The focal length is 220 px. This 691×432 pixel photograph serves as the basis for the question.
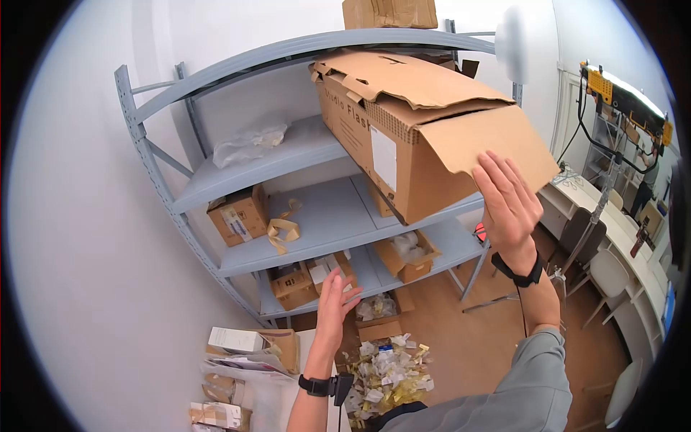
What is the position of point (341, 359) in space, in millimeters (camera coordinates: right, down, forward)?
(-49, 1058, 1367)

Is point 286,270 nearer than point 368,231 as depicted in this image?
No

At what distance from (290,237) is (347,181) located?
514 mm

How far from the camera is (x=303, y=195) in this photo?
115.1 centimetres

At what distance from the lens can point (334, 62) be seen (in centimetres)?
45.3

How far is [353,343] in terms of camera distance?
1406mm

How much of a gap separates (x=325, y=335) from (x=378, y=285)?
2.810ft

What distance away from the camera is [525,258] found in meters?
0.251

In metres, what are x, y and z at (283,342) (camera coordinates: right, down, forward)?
(-0.267, 0.535, 0.787)

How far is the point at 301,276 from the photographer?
107.3 cm

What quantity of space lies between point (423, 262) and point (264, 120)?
39.75 inches

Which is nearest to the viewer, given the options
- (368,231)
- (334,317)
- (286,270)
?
(334,317)

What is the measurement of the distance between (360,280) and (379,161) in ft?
3.018

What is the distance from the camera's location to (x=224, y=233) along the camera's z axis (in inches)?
34.28

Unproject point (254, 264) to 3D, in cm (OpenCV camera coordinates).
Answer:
(-38.0, 20.3, 83.2)

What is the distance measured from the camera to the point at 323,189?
121.2 centimetres

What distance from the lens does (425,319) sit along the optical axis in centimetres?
155.0

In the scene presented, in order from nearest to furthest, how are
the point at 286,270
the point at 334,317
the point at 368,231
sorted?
the point at 334,317 < the point at 368,231 < the point at 286,270

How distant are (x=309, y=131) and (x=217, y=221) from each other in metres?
0.535

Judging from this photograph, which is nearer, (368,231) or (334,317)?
(334,317)

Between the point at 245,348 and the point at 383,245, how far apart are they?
2.707 feet

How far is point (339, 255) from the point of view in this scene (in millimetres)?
1144
